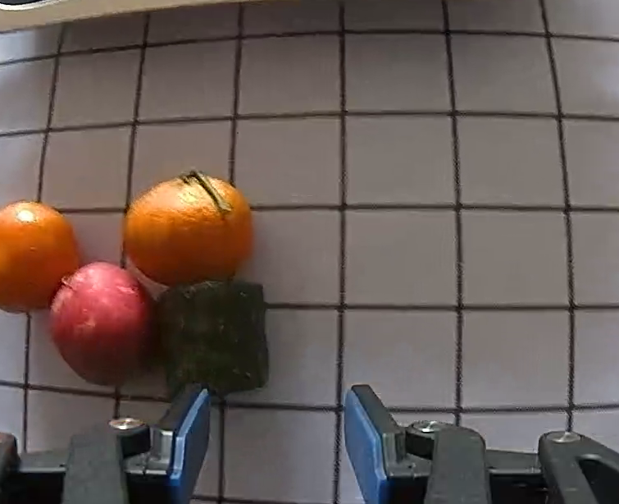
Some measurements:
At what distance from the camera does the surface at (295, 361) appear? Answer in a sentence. The camera's distance to the surface at (295, 361) comes out to 8.4 inches.
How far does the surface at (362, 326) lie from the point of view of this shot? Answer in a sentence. The z-distance from the camera to the surface at (362, 326) is 8.3 inches.
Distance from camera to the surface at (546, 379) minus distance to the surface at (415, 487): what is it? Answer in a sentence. The range offset of the surface at (546, 379) beyond the surface at (415, 487) is 4.3 inches.
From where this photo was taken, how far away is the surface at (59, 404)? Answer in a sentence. Seen from the camera, the surface at (59, 404) lies at a depth of 8.7 inches.
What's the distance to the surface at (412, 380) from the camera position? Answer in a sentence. The distance from the camera to the surface at (412, 380) is 8.1 inches.
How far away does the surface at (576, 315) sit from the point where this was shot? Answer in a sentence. Looking through the camera, the surface at (576, 315) is about 8.0 inches away.
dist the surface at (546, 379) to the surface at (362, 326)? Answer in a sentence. In the real scene, the surface at (546, 379) and the surface at (362, 326) are separated by 2.7 inches, point to point.
